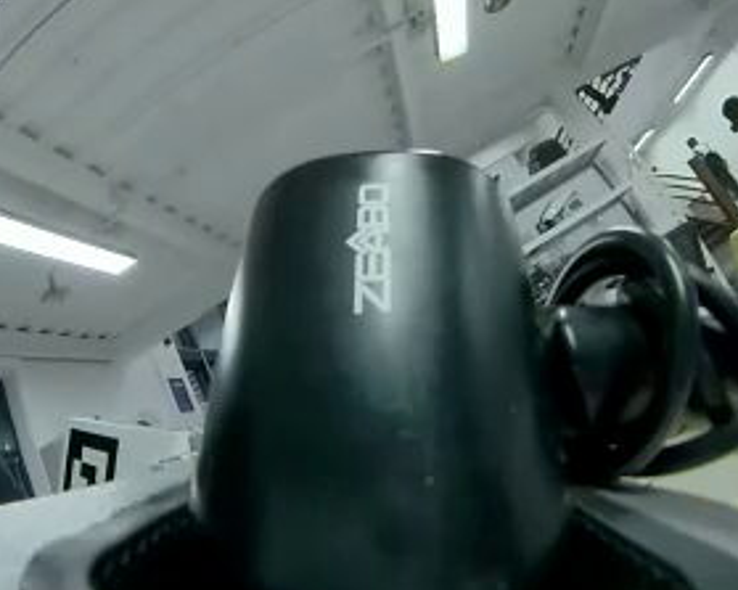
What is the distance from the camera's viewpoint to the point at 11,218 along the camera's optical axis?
1.615 meters

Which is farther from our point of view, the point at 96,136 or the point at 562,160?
the point at 562,160

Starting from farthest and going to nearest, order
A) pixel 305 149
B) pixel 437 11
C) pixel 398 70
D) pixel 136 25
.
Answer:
pixel 305 149, pixel 398 70, pixel 437 11, pixel 136 25

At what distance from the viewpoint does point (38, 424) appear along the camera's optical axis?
279.5 cm

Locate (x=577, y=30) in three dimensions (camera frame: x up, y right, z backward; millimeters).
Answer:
(2530, 2009, -3117)

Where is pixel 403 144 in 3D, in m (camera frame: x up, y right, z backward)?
(1.427, 0.324, -3.613)

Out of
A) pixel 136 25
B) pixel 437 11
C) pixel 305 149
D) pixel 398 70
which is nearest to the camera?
pixel 136 25

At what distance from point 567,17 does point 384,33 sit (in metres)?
2.134

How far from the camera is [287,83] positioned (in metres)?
2.307

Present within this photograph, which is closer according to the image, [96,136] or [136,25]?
[136,25]

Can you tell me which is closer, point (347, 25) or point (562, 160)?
point (347, 25)

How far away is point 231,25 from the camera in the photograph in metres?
1.749

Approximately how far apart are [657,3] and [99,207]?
549.6cm

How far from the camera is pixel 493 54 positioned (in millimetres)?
2955

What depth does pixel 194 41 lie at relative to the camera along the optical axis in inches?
68.01

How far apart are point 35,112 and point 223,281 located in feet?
8.232

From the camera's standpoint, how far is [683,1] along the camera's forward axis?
3.223 metres

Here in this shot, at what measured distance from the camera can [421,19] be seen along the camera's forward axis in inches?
89.80

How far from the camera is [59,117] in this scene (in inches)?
65.45

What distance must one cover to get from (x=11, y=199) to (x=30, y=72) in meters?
0.883

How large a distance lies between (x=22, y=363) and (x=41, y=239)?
1875mm

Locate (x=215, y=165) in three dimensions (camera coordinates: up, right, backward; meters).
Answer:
(0.916, -1.097, -2.664)

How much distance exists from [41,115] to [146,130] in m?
0.609
